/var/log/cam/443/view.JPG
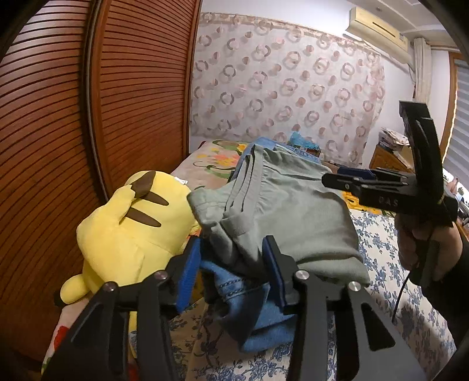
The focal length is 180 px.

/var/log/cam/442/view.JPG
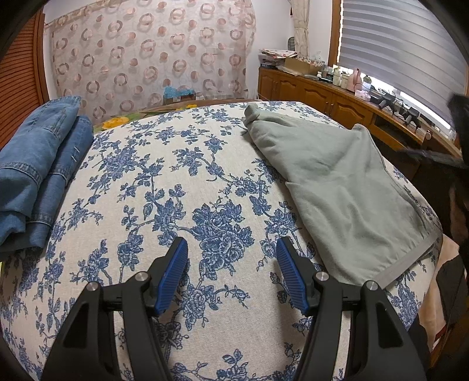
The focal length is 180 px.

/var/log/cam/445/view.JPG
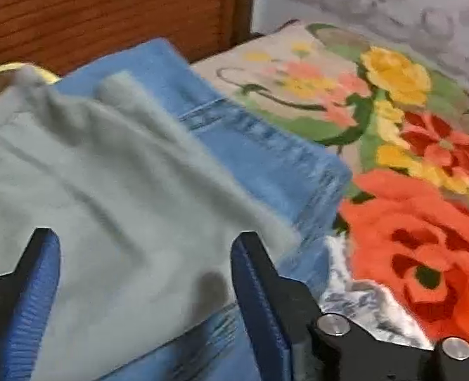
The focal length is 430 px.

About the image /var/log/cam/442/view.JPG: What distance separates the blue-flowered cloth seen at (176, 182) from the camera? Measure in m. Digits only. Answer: 0.180
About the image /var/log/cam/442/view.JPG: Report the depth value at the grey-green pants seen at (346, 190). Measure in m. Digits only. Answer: 0.177
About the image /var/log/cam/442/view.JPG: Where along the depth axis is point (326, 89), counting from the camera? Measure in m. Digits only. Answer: 1.130
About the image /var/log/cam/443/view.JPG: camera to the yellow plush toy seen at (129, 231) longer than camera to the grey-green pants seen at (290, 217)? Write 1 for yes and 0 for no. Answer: 1
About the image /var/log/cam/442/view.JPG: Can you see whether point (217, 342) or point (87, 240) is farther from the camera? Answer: point (87, 240)
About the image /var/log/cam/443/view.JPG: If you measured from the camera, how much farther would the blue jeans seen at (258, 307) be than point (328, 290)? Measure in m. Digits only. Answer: 0.024
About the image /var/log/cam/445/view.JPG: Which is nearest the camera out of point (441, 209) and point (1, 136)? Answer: point (1, 136)
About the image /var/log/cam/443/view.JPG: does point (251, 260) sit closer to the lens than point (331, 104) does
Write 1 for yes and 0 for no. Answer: 1
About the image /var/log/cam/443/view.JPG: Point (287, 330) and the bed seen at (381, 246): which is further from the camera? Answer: bed seen at (381, 246)
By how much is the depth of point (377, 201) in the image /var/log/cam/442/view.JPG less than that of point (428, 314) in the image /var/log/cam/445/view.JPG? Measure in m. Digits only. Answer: 0.399
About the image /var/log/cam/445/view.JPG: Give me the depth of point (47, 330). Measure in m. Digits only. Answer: 0.122
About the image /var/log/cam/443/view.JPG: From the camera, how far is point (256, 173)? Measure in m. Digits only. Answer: 0.196
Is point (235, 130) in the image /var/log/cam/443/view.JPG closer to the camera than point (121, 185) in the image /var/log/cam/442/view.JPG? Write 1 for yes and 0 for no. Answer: 0
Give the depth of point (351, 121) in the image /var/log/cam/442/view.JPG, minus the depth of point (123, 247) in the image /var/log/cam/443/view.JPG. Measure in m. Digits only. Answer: 0.750
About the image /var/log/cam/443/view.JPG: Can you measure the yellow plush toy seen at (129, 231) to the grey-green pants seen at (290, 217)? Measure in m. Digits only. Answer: 0.322
